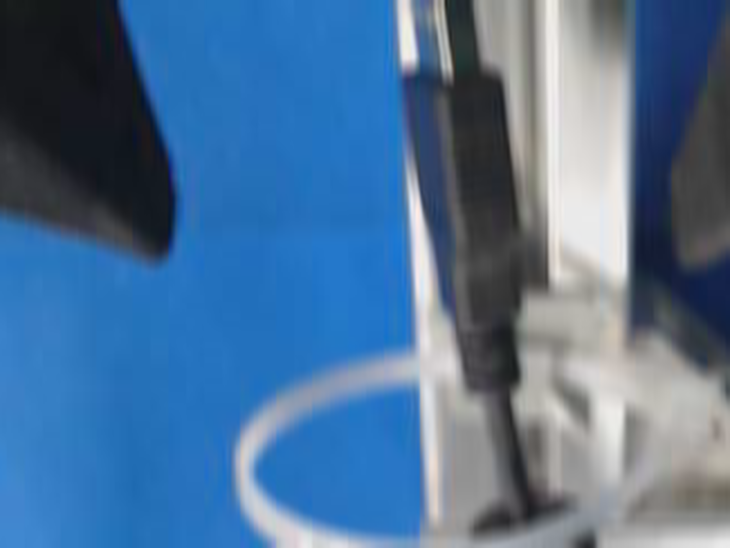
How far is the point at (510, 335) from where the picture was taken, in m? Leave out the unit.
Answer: 0.162
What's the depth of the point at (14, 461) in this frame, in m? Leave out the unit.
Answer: 0.260
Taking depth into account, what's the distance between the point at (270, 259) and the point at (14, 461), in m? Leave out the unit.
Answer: 0.065
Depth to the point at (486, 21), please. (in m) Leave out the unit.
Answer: 0.179
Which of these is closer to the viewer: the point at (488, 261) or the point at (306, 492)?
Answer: point at (488, 261)
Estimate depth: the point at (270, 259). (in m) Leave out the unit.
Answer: 0.233
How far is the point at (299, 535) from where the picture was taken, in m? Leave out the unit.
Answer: 0.162
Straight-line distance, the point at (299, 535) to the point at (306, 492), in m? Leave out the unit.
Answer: 0.094
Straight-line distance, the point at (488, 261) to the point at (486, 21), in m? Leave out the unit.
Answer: 0.040
